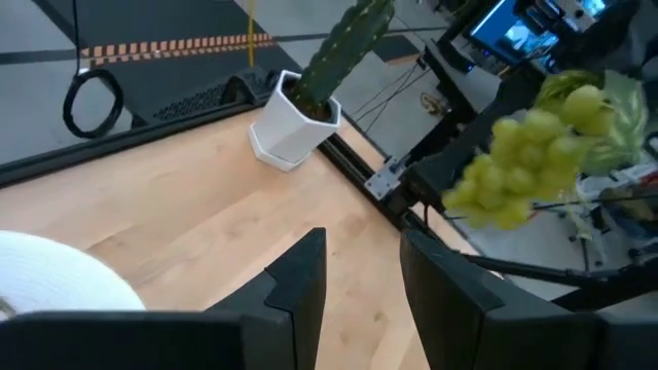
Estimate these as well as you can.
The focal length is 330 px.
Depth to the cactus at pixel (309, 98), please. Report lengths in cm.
Maybe 57.8cm.

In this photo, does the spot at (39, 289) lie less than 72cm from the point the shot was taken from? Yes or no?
yes

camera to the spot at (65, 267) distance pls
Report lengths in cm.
It's about 36.8cm away.

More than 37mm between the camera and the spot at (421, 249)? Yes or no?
yes

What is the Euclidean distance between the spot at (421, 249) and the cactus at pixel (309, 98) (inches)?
roughly 20.6in

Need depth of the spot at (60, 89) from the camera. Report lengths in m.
1.453m.

